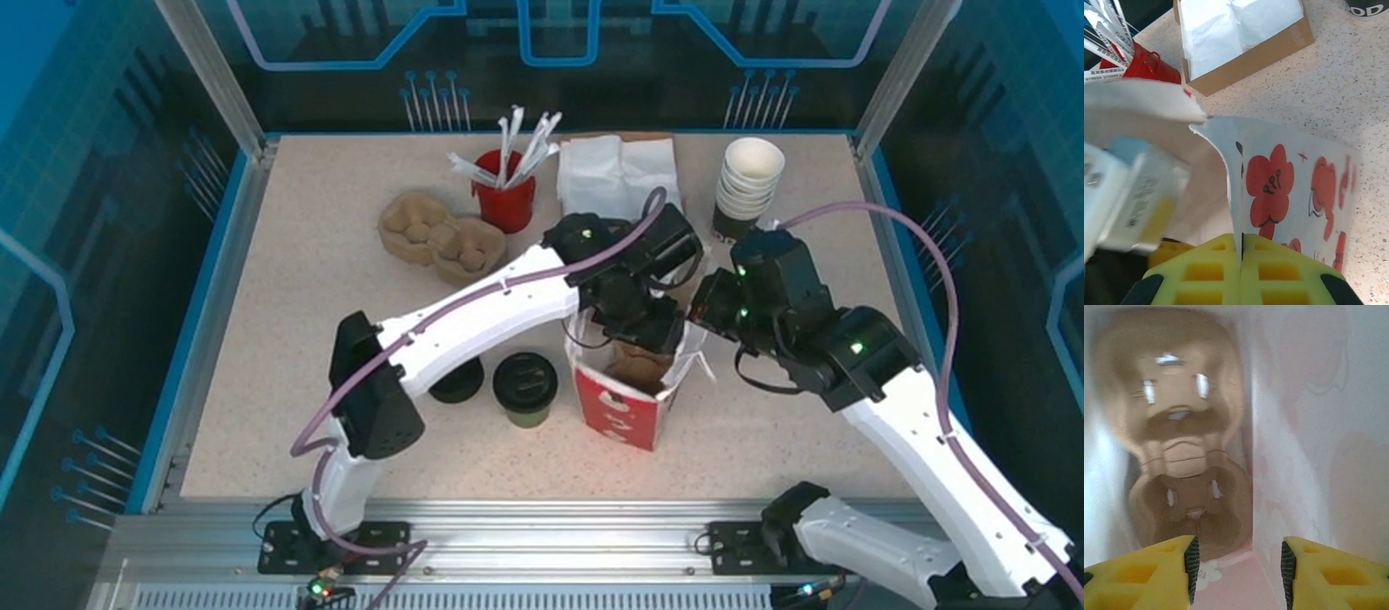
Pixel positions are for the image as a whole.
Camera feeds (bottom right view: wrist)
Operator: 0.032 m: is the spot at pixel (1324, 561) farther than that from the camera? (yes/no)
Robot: Yes
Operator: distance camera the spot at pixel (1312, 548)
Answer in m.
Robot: About 0.08 m
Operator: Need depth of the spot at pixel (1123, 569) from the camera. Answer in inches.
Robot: About 3 in
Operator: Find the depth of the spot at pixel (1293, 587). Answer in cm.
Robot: About 8 cm
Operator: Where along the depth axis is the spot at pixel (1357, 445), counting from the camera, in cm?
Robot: About 8 cm
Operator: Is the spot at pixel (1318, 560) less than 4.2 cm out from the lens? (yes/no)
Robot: No
